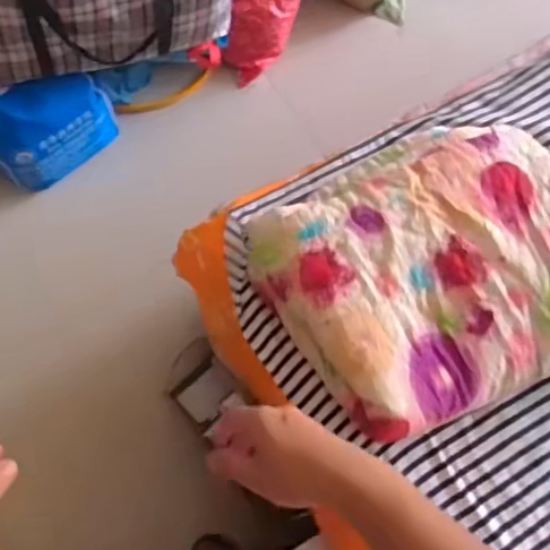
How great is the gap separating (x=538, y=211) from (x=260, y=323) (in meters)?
0.409

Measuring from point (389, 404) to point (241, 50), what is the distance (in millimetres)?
1031

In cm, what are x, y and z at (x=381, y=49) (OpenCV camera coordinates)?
(27.3, -61.2, 171.0)

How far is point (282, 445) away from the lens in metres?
0.506

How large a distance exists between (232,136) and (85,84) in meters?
0.438

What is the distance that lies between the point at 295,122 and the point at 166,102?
1.117ft

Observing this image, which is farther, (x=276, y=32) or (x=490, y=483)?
(x=276, y=32)

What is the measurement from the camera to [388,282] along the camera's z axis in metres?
0.890

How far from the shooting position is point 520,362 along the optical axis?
0.907 meters

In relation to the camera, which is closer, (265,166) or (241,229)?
(241,229)

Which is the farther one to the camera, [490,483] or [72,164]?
[72,164]

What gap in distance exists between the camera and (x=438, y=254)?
0.905 meters

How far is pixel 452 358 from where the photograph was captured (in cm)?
88.8

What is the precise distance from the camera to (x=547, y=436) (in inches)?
37.33

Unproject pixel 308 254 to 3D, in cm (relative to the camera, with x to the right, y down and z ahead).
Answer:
(3.9, -3.4, 88.6)

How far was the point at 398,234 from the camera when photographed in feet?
2.963

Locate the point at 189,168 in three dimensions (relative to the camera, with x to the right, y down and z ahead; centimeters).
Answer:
(-22.8, -28.4, 160.3)

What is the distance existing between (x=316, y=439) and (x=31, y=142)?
1.079 meters

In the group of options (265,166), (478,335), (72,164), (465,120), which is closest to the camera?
(478,335)

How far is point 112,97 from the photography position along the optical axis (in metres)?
1.437

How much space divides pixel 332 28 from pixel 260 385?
1.104m

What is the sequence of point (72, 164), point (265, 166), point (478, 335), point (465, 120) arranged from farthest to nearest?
point (265, 166) → point (72, 164) → point (465, 120) → point (478, 335)

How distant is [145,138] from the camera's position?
5.131 ft
